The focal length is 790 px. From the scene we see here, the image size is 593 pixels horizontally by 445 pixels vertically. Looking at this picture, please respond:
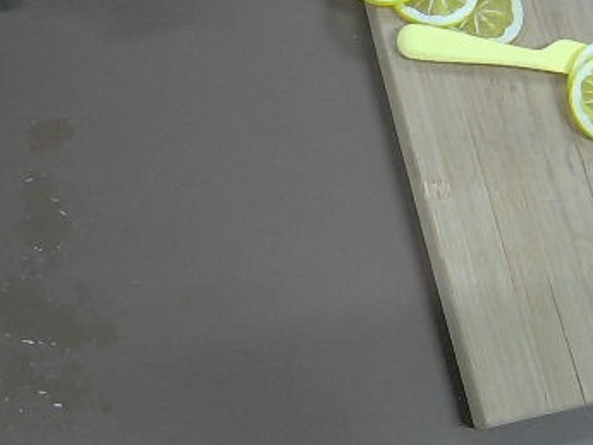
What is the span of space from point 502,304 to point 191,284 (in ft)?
0.599

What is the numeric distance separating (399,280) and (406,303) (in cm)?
1.4

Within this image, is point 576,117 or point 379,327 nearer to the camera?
point 379,327

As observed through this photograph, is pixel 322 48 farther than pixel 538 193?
Yes

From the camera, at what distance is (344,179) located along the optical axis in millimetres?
495

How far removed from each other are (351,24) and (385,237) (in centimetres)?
14.8

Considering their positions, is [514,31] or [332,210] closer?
[332,210]

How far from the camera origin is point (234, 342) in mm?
451

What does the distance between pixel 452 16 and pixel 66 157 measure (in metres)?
0.255

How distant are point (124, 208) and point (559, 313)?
0.264 metres

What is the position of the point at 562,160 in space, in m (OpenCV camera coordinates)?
(0.168, -0.039, 0.501)

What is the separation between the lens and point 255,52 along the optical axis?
51.6 cm

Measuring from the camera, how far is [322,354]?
17.94 inches

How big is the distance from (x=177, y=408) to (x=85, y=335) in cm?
6.5

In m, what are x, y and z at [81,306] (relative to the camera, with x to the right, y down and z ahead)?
(-0.120, 0.047, 0.447)

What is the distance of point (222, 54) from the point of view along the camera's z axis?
0.513m

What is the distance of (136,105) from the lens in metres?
0.493

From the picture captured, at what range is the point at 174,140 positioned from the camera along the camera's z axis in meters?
0.488

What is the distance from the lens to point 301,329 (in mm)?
459

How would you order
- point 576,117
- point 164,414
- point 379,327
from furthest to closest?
point 576,117, point 379,327, point 164,414

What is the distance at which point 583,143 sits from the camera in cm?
50.6

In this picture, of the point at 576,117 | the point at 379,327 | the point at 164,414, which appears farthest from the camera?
the point at 576,117

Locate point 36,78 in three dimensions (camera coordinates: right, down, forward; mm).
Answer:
(-156, -86, 490)
